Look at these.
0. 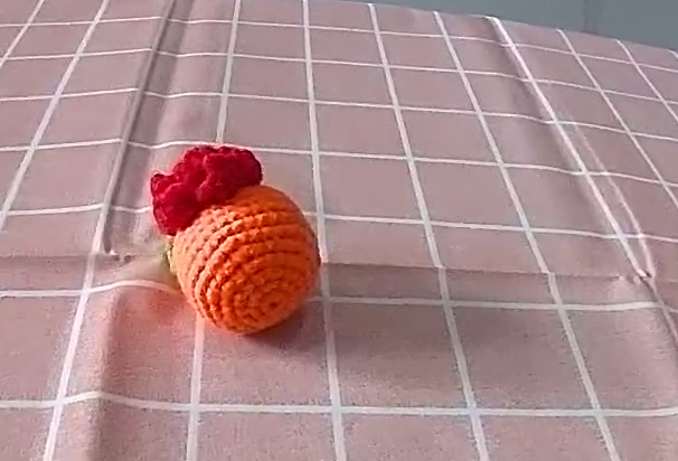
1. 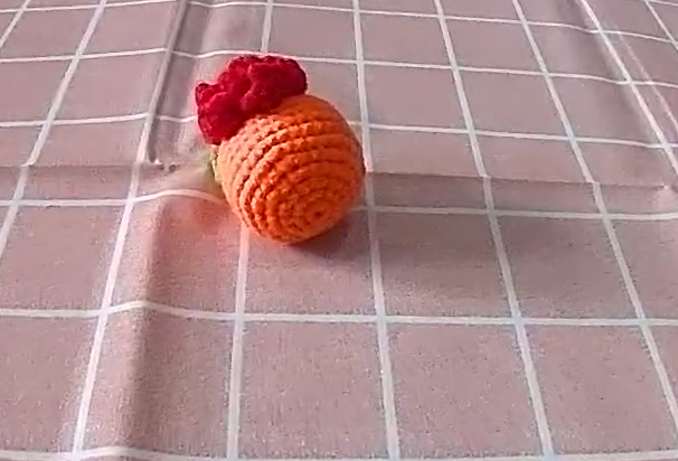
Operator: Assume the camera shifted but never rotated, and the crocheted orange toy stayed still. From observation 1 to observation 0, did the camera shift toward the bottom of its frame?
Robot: No
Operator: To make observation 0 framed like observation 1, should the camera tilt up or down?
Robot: Down
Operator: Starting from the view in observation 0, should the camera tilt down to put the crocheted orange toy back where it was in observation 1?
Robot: Yes
